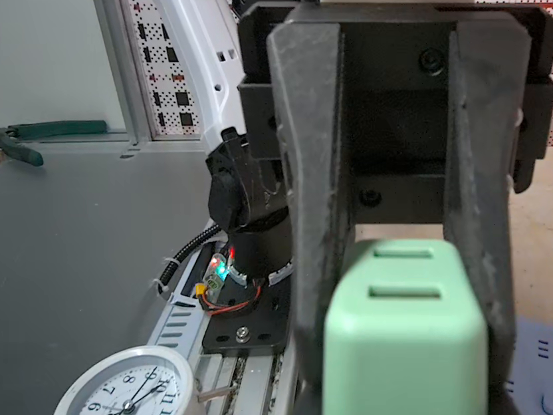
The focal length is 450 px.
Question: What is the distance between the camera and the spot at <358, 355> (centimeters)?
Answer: around 7.1 cm

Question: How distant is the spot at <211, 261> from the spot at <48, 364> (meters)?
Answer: around 0.145 m

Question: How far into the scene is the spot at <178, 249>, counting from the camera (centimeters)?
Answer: around 55.7 cm

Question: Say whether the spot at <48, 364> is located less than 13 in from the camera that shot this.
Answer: no

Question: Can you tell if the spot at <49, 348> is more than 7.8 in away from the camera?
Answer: yes

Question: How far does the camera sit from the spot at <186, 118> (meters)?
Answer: around 0.778 m

